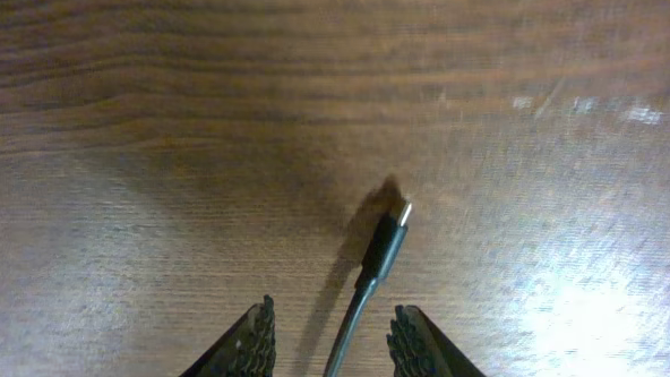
1. From the camera, how far is the spot at (39, 294)? No need to be exact.
14 centimetres.
2. The spot at (327, 129) is how far from the camera? No need to be exact.
11 centimetres.
3. how far is the spot at (423, 282) from the spot at (39, 294) in real life
No need to be exact.
15 centimetres.
4. Could you tell me how far apart the spot at (361, 257) and the spot at (327, 129) really are? No need to be exact.
4 centimetres.
5. Say whether the spot at (153, 229) is located less than 30 centimetres from the camera that shot this.
Yes.
6. What depth does the camera see the spot at (423, 282) at? No need to be exact.
12 centimetres.
7. Is the camera more than 8 centimetres away from the spot at (361, 257)?
Yes.
